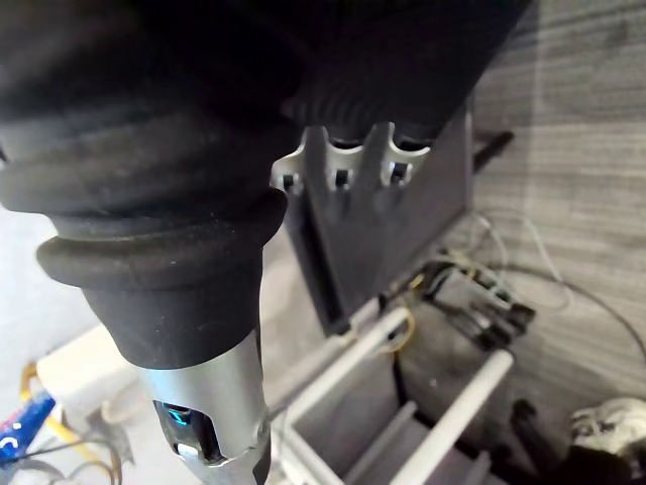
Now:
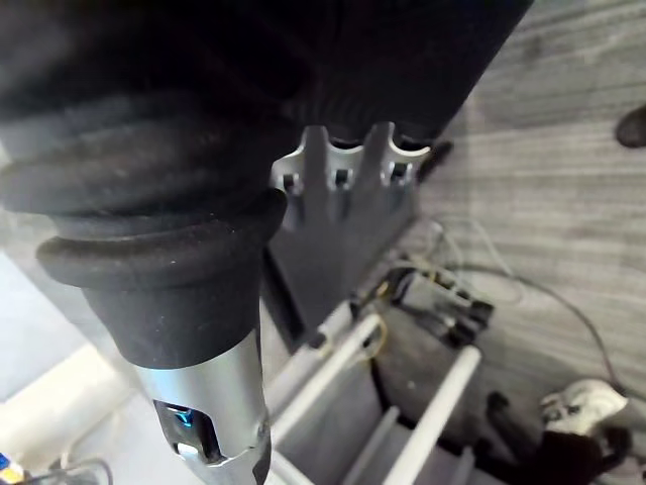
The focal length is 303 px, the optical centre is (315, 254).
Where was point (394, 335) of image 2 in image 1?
[421, 331]
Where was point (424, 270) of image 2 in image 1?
[463, 266]
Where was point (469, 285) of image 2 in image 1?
[511, 287]
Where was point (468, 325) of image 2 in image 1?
[504, 329]
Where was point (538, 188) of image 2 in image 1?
[604, 188]
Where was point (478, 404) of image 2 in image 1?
[503, 410]
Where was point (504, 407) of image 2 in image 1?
[530, 416]
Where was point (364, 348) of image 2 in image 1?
[389, 340]
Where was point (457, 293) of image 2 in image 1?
[497, 294]
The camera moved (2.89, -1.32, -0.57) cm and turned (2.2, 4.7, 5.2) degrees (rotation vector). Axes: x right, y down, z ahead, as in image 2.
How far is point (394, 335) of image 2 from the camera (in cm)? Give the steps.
Same point in image 1: (421, 331)
Lens distortion: small
Without the rotation = (421, 331) rotated by (-2.2, -4.7, -5.2) degrees = (402, 333)
Parallax in x = 402 - 394 = 8 px, too small to triangulate
Estimated depth: about 127.2 cm
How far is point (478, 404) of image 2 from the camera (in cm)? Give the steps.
Same point in image 1: (503, 410)
Lens distortion: small
Without the rotation = (503, 410) rotated by (-2.2, -4.7, -5.2) degrees = (487, 401)
Parallax in x = 487 - 478 = 9 px, too small to triangulate
Estimated depth: about 119.9 cm
